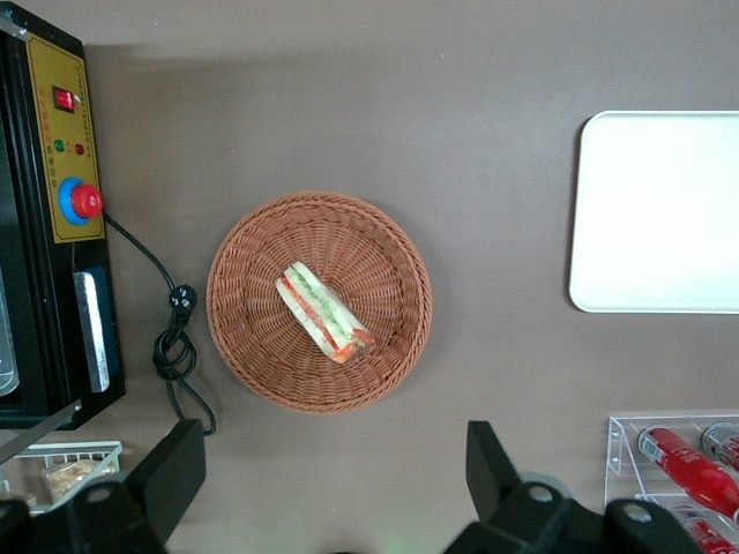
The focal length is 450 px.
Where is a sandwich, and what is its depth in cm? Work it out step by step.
Position in the image: (325, 313)
Opposite edges: (305, 329), (338, 299)
Span in pixels = sqrt((338 - 305)**2 + (329 - 299)**2) = 45 px
Physical span ~ 5.4 cm
Distance from the camera = focal length * physical span / span in pixels = 450 * 5.4 / 45 = 54.0 cm
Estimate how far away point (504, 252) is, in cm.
61.4
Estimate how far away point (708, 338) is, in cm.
62.5
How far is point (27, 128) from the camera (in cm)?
47.3
